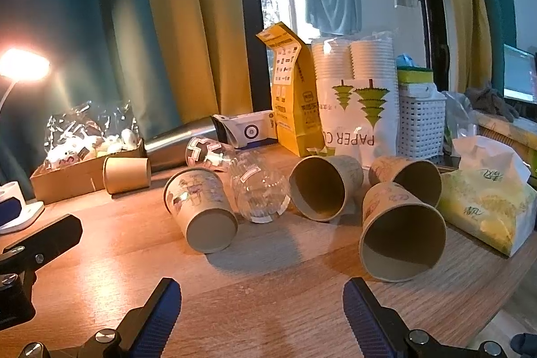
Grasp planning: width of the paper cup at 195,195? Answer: 5.6 cm
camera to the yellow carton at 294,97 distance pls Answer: 46.8 cm
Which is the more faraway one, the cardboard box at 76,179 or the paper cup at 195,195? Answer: The cardboard box
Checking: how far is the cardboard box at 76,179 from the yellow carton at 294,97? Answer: 45.6 cm
